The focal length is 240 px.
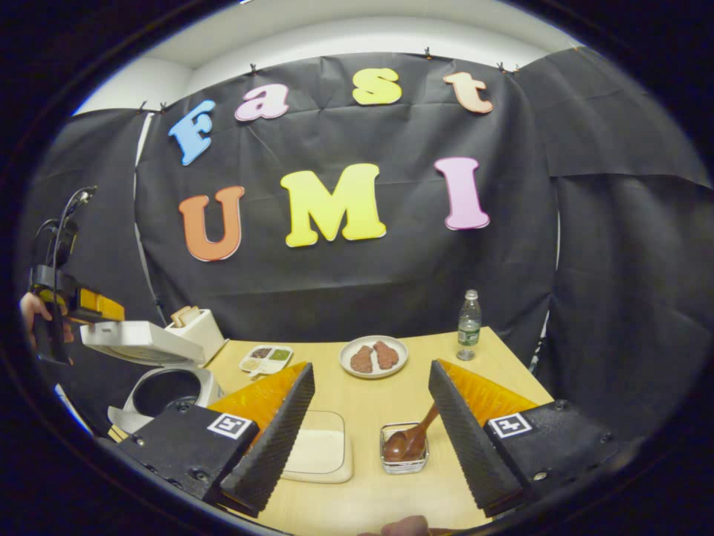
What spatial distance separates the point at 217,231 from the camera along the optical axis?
0.821 metres

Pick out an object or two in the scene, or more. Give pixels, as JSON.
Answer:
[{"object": "small clear holder", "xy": [404, 459]}, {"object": "water bottle", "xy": [468, 325]}]

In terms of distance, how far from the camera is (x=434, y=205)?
0.807 metres

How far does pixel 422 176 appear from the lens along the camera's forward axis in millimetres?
805

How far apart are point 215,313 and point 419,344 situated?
80.8 centimetres

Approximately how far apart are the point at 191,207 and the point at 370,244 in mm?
754

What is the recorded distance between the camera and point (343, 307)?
86.0 cm

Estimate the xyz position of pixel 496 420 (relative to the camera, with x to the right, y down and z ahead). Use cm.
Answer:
(5.1, 6.5, 6.0)

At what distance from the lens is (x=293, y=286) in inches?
33.78

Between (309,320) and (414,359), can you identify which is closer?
(414,359)

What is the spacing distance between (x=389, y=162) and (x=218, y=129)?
2.521ft

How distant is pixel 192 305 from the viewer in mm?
826

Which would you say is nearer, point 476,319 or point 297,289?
point 476,319

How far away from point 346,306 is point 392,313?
0.170 meters

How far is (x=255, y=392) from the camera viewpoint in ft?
0.323

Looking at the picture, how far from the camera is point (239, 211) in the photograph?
81.9 centimetres

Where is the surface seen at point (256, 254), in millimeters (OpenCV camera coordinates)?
(-381, -60, 847)
